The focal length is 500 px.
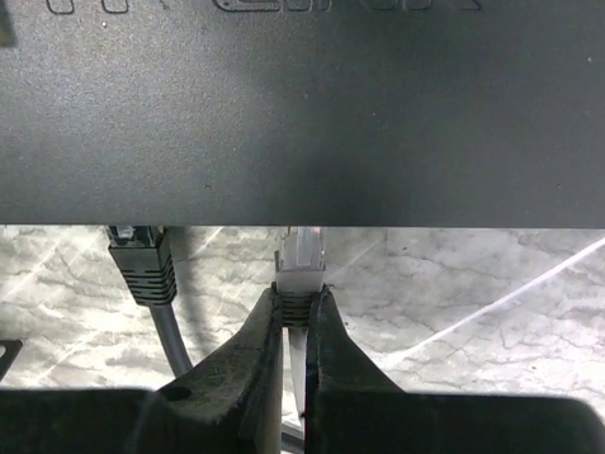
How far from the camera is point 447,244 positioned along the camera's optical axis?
140mm

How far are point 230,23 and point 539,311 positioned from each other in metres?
0.125

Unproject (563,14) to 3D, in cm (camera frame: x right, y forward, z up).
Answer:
(4.4, 8.2, 3.6)

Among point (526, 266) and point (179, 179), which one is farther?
point (526, 266)

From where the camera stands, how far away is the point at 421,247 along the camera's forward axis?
0.142 m

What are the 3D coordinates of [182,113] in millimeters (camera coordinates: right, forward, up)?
(-23, 98, 22)

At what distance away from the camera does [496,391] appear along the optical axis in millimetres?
175

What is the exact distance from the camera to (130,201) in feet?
0.363

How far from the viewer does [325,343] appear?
0.320ft

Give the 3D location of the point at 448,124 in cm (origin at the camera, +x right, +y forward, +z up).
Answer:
(2.8, 9.5, 2.0)

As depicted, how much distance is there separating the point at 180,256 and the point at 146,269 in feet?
0.051

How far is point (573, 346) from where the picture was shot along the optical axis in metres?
0.161

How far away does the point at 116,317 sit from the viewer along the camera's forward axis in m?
0.164

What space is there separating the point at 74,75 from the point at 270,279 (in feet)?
0.261

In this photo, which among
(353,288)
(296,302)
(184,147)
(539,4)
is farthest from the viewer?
(353,288)

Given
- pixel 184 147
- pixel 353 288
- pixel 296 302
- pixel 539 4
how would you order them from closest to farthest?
pixel 539 4, pixel 184 147, pixel 296 302, pixel 353 288

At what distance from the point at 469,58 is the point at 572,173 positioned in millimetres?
33

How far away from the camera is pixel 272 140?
3.96 inches

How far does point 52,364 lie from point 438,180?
0.153 meters

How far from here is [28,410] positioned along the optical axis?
33 millimetres

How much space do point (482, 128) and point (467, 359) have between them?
0.322 feet

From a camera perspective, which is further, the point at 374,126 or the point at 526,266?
the point at 526,266

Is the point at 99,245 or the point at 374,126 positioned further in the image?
the point at 99,245
